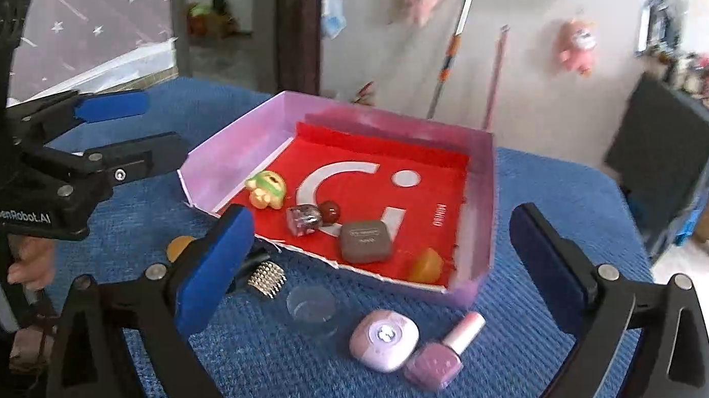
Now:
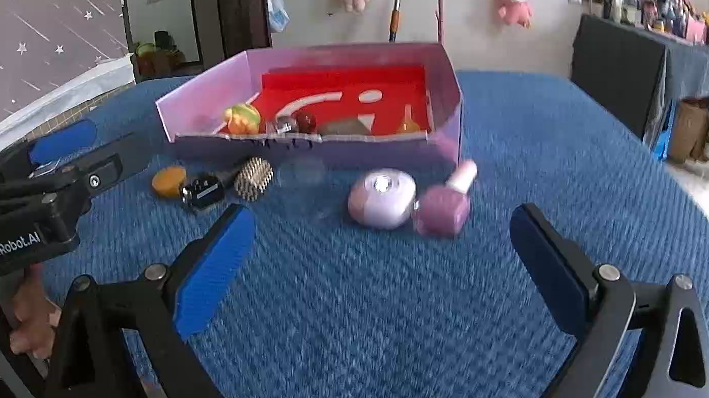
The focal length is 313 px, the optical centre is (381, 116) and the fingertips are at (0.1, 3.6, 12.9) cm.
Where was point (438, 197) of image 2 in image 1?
[433, 359]
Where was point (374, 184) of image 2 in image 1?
[378, 332]
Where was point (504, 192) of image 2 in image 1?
[503, 348]
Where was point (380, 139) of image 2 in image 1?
[396, 281]
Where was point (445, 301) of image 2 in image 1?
out of view
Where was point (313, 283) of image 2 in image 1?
out of view
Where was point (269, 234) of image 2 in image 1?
[273, 345]
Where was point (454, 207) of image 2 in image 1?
[444, 372]
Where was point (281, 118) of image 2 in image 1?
[304, 204]
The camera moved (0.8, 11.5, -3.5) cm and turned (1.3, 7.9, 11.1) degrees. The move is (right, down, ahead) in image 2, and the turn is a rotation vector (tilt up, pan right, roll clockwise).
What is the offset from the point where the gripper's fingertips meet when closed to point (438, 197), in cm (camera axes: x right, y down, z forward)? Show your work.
Match in image 1: (433, 359)
Lens distortion: too large to triangulate
Depth by eye ≈ 21.1 cm
Right of the camera ≈ 4.0 cm
Down from the camera ≈ 5.7 cm
Offset = (right, down, depth) − fingertips = (4.0, 5.7, 21.1) − (0.1, 3.6, 12.9) = (3.9, 2.1, 8.2) cm
Would the fingertips close on that exact spot? no
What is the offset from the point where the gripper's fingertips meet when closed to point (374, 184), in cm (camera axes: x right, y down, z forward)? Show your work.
Match in image 1: (378, 332)
Lens distortion: too large to triangulate
Depth by eye ≈ 22.2 cm
Right of the camera = (x − centre x) × depth ÷ focal length = (374 − 381) × 22.2 ÷ 313 = -0.5 cm
Down from the camera = (y − centre y) × depth ÷ focal length = (184 − 116) × 22.2 ÷ 313 = 4.8 cm
Offset = (right, down, depth) − fingertips = (-0.5, 4.8, 22.2) − (0.1, 3.6, 12.9) = (-0.6, 1.2, 9.3) cm
Would the fingertips close on that exact spot? no
